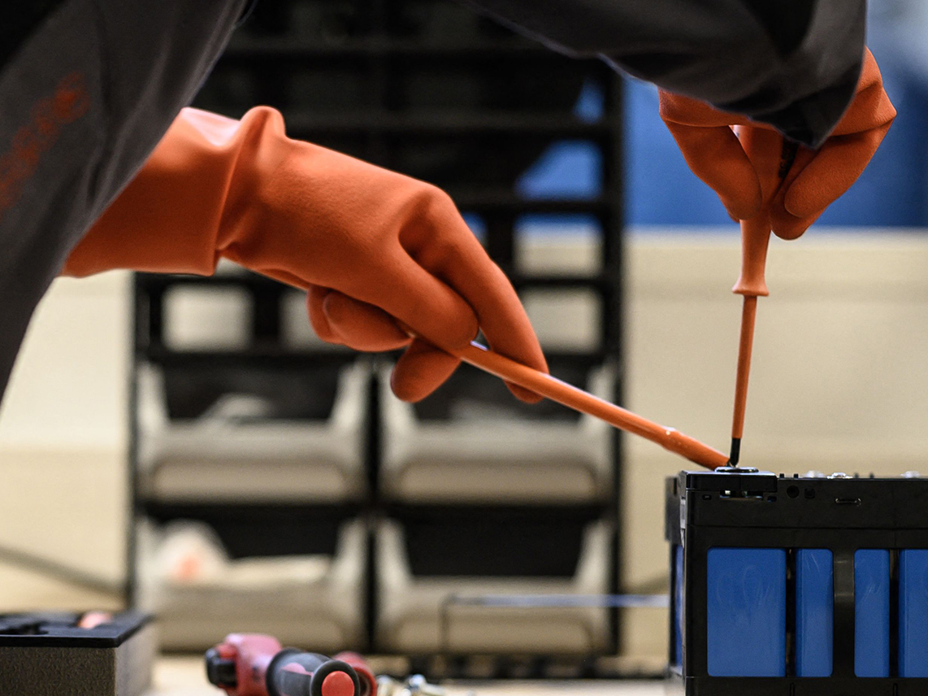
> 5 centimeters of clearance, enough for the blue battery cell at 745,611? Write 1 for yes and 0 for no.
1
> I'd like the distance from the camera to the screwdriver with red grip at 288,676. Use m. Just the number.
0.717
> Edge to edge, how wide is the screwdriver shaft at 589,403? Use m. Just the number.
0.011
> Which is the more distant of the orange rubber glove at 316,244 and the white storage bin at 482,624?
white storage bin
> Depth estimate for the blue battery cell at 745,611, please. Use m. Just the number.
0.690
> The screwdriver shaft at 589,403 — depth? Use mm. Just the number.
721
